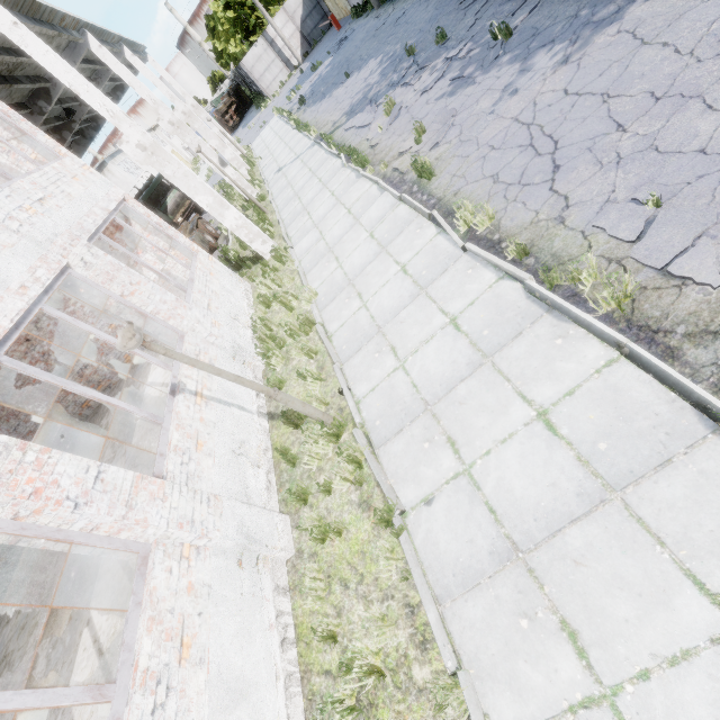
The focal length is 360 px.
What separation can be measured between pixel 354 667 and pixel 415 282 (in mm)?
5340

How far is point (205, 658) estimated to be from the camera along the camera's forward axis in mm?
3607

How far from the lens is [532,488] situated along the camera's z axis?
358 centimetres

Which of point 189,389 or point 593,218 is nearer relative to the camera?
point 593,218

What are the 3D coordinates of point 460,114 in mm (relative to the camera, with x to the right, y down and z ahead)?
(2349, -5735, 8398)

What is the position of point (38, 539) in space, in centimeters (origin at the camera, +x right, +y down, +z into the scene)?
(-304, 170, 341)

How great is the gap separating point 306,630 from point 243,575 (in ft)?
3.36

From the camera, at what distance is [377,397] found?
18.5 feet

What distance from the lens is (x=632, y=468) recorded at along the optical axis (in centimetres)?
314

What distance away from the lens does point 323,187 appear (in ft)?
40.2

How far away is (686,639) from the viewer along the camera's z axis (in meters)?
2.49

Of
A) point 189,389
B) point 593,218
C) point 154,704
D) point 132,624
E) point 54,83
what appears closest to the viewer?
point 154,704

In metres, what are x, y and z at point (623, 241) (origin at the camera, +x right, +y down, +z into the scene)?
(3.09, -1.39, 4.21)

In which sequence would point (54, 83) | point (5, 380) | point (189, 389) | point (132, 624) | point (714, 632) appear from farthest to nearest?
point (54, 83) > point (5, 380) > point (189, 389) > point (132, 624) > point (714, 632)

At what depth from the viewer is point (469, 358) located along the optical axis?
484 cm

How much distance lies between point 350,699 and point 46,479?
375 cm

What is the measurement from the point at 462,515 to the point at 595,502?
1252 mm

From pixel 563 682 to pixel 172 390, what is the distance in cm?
606

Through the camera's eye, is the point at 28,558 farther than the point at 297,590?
Yes

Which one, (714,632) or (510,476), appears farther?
(510,476)

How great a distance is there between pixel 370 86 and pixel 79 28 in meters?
10.5

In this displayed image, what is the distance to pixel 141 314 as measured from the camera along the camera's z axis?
692 centimetres

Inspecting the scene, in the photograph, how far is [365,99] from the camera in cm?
1417
